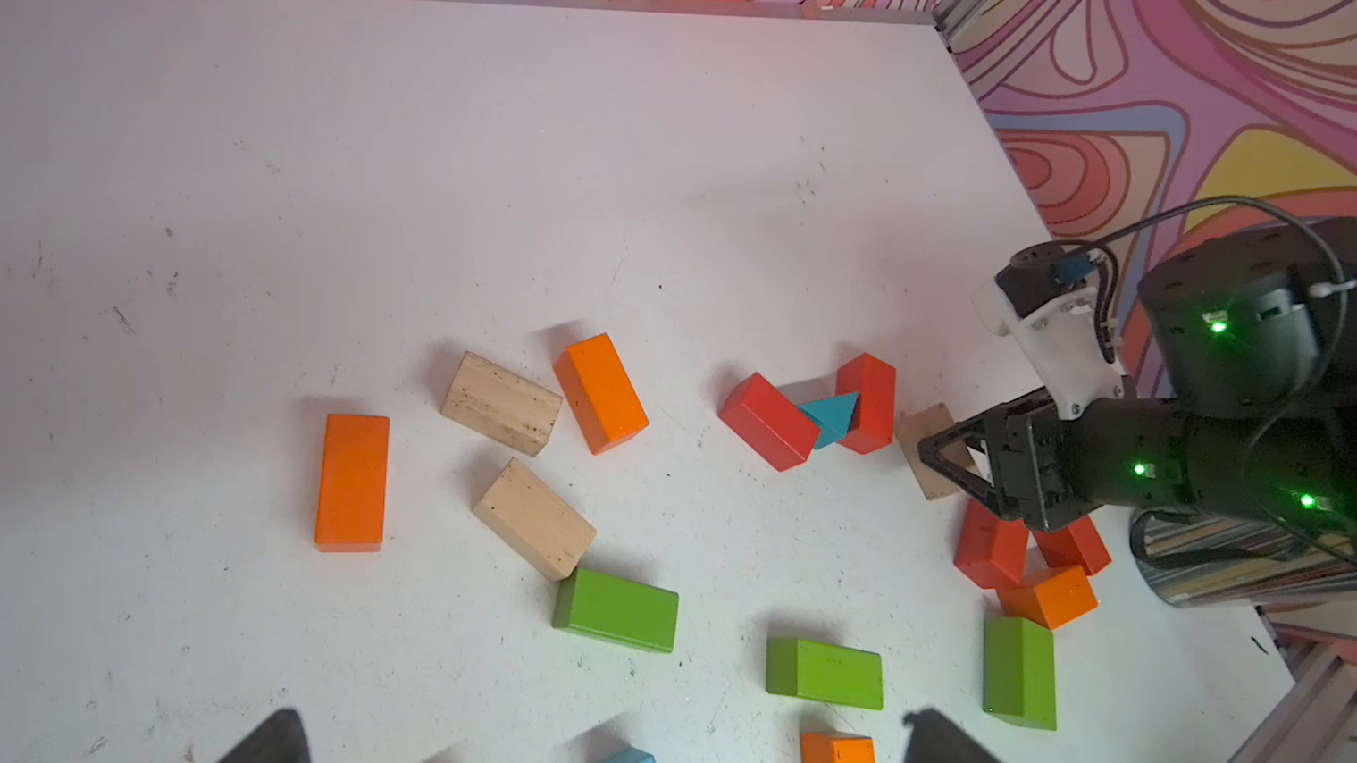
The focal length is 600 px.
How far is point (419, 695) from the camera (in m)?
0.294
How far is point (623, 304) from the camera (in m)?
0.411
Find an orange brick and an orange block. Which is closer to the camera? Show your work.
Orange brick: at (590, 370), depth ≈ 35.8 cm
Orange block: at (358, 437), depth ≈ 29.5 cm
Comparison: 29.5 < 35.8
Closer: orange block
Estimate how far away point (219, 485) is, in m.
0.293
